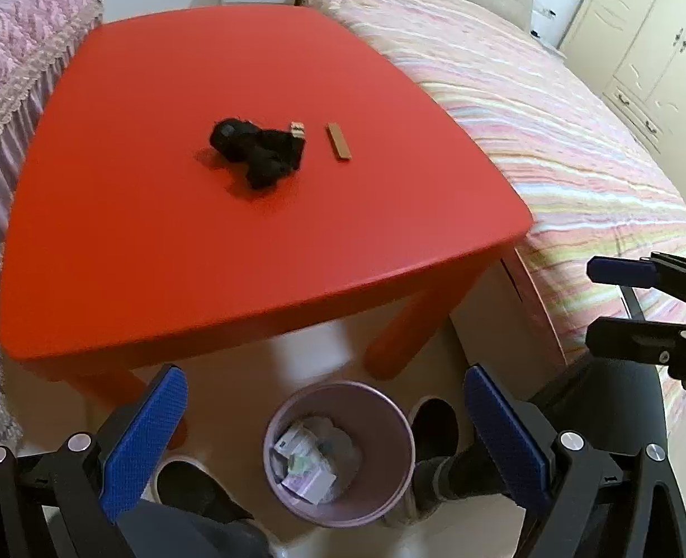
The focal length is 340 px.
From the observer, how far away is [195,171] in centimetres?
26.4

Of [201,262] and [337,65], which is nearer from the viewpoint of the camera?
[201,262]

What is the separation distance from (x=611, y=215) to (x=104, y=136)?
89.0 centimetres

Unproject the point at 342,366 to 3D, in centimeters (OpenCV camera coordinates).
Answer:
(0.0, 18.1, 69.9)

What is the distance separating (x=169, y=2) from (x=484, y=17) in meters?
1.730

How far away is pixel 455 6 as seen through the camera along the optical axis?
50.31 inches

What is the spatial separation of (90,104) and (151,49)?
180 millimetres

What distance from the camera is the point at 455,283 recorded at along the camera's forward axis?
1.448 ft

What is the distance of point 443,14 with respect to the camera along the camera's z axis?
1.169 metres

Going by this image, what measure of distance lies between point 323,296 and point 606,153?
113.4cm

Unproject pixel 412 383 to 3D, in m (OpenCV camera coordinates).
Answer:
(0.151, 0.224, 0.706)

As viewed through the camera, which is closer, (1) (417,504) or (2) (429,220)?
(2) (429,220)

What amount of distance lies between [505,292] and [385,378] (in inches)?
12.03

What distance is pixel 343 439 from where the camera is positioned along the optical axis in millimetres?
589

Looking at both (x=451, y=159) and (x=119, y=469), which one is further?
(x=451, y=159)

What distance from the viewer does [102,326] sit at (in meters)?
0.177

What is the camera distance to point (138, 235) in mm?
218

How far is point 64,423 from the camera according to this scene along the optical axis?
46.5 cm

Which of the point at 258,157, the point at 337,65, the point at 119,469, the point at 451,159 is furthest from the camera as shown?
the point at 337,65

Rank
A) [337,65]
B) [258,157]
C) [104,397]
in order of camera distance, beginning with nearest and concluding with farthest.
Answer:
[258,157] → [104,397] → [337,65]

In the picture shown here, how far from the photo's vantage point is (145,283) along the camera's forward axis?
7.92 inches

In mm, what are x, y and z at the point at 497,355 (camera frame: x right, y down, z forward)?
(286, 141, 580)

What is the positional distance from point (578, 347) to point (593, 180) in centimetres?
48.4
